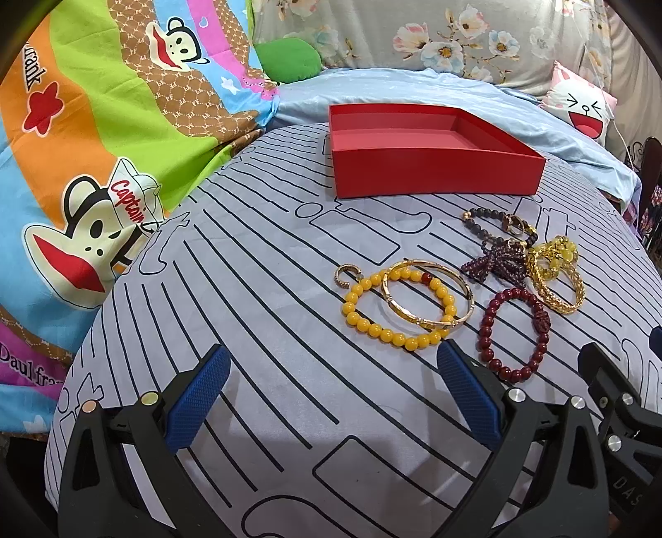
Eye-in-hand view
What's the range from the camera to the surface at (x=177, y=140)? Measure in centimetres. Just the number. 33.1
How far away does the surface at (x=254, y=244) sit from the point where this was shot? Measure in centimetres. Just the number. 20.2
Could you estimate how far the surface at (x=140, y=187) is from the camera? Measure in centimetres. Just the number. 25.8
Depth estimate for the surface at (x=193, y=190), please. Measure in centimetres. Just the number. 30.0
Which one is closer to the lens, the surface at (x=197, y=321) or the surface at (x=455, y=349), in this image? surface at (x=455, y=349)
